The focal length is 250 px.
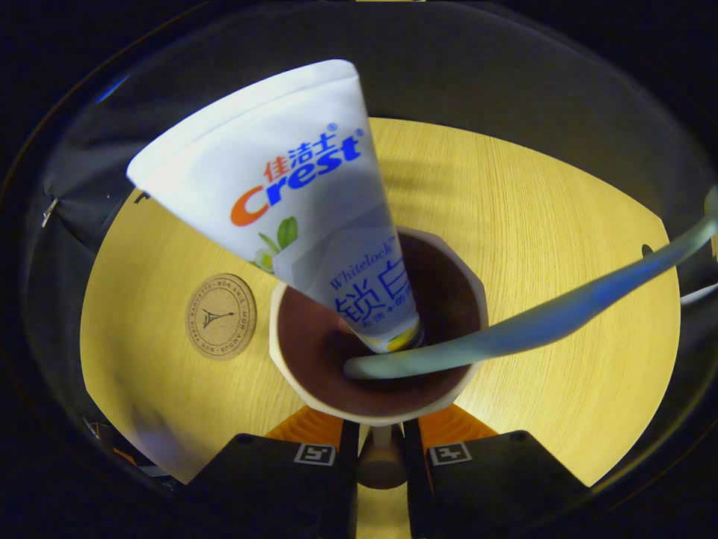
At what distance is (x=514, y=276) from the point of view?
180mm

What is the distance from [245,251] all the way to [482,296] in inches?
3.06

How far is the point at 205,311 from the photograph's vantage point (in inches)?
8.06

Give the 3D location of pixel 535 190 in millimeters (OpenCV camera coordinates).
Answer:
(205, -109, 213)

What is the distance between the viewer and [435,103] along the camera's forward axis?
0.734 feet

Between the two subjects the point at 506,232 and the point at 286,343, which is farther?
the point at 506,232

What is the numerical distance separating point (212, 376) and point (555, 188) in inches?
17.99

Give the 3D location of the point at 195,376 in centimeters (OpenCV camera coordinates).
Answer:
(-17.1, 12.0, 18.1)

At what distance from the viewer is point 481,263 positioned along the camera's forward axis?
19.0 cm

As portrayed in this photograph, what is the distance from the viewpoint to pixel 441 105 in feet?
0.732

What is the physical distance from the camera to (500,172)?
22.9 centimetres

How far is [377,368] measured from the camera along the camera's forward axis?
91mm

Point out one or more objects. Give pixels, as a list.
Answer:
- white plastic toothpaste tube (286, 187)
- pale blue-green toothbrush (533, 322)

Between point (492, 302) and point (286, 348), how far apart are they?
0.549 feet

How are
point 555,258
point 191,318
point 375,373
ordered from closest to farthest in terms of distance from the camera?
point 375,373, point 555,258, point 191,318

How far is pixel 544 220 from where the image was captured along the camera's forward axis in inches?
7.75

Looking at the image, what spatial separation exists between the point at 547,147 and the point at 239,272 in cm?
42.5

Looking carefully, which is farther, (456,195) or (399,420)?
(456,195)
